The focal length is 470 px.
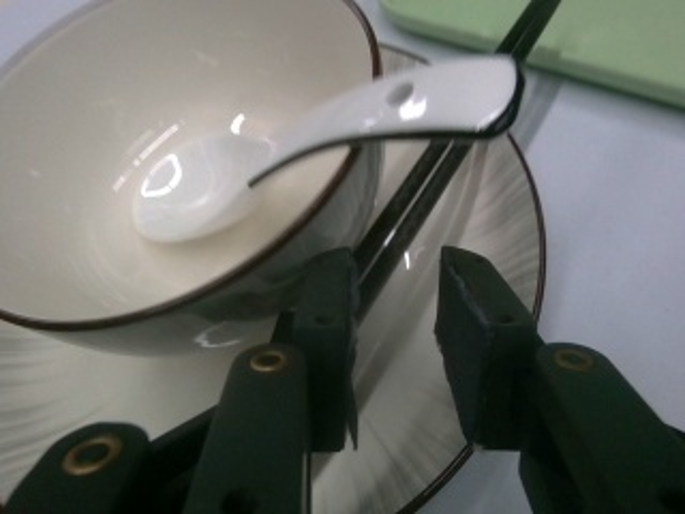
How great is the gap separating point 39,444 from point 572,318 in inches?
6.49

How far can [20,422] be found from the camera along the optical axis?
0.14 m

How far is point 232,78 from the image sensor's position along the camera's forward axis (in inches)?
6.03

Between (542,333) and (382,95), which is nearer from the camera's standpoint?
(382,95)

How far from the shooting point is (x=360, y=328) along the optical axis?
147mm

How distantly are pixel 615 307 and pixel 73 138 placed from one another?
17.9 centimetres

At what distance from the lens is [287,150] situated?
0.348 feet

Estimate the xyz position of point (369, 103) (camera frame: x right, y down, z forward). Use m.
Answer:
(0.005, -0.030, 0.090)

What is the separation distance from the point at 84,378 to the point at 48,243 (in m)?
0.05

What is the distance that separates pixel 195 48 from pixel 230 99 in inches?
0.73

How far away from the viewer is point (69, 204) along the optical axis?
0.15m

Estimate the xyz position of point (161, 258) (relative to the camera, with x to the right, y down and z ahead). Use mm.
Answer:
(-61, 0, 158)

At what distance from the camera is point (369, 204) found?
99 millimetres

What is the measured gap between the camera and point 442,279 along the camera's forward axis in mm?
97

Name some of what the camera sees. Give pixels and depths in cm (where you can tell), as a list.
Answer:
- chopsticks (412, 204)
- bowl (58, 161): 14.5 cm
- plate (480, 204): 15.3 cm
- white spoon (326, 133): 9.6 cm

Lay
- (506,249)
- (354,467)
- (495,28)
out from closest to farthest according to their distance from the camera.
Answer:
(354,467) < (506,249) < (495,28)

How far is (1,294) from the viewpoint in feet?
0.35

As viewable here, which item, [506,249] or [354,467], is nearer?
[354,467]
